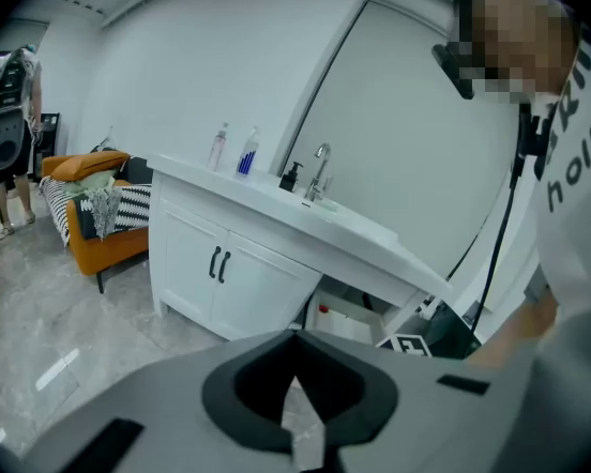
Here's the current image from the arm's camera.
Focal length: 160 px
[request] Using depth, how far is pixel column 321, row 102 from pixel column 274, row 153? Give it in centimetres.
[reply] 47.8cm
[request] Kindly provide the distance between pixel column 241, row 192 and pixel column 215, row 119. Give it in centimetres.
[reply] 81.7cm
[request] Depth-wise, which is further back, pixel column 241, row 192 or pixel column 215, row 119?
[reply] pixel column 215, row 119
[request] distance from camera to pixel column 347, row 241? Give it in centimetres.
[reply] 36.8cm
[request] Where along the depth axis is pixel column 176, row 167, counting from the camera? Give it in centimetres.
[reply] 38.4cm
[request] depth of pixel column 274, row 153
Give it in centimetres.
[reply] 81.3cm
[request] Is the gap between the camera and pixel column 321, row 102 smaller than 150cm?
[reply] yes
